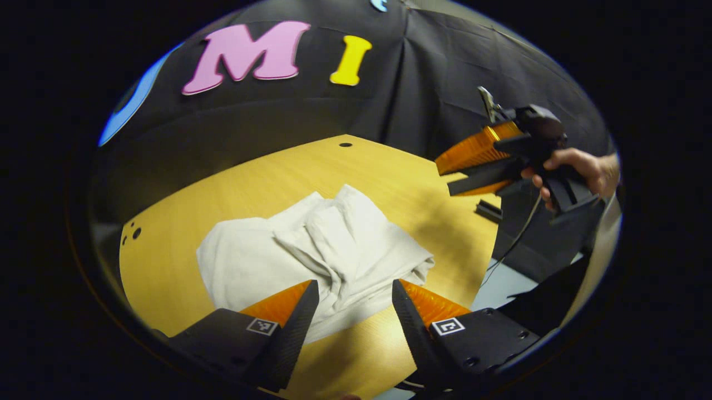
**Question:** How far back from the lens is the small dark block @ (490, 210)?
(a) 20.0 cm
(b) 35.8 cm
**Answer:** (b)

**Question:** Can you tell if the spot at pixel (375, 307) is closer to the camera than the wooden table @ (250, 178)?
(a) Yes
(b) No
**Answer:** (a)

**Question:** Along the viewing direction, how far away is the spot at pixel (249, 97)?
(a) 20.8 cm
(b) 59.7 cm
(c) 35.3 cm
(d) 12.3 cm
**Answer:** (c)

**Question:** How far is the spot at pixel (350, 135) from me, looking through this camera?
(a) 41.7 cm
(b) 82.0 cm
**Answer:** (b)

